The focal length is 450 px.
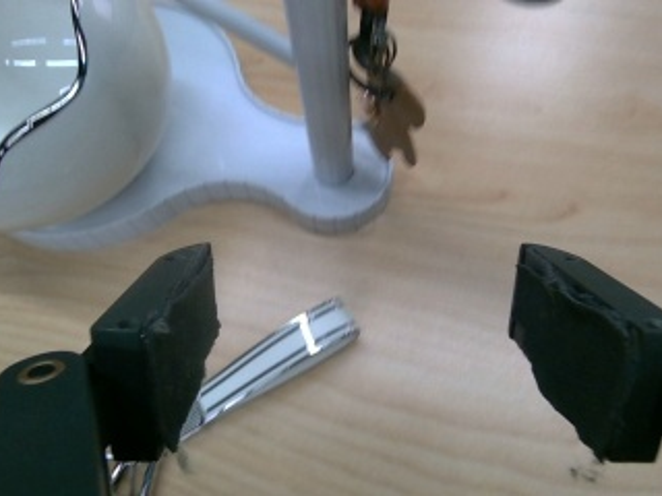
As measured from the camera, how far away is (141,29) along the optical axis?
178mm

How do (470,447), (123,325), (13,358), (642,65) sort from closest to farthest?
(123,325)
(470,447)
(13,358)
(642,65)

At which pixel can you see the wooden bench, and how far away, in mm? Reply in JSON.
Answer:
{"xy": [561, 156], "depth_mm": 229}

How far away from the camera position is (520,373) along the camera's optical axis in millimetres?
188

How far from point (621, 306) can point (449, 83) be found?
21.0 centimetres

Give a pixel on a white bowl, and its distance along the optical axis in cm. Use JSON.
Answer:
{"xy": [5, 94], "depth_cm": 22.6}

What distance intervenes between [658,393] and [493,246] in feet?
0.485

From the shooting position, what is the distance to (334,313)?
18.6 cm

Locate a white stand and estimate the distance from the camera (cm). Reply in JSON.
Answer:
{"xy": [232, 156], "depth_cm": 22.9}

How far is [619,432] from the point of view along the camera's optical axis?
7.1 cm

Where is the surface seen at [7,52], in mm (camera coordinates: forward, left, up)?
(218, 159, 96)

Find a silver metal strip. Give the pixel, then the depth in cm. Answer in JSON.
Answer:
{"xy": [290, 350], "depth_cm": 18.0}

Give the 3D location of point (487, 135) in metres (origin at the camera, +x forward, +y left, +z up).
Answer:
(0.238, -0.082, 0.060)

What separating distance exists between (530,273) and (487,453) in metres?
0.115

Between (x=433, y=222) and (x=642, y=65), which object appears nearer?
(x=433, y=222)

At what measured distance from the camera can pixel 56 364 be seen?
6.7cm

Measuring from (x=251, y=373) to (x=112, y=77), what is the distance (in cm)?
12.4

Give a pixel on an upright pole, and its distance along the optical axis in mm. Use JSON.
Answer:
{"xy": [321, 83], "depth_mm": 160}

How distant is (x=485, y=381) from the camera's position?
18.8 centimetres

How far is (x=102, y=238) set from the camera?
223mm

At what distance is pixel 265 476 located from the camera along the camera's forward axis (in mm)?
179

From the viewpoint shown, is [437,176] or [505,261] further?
[437,176]
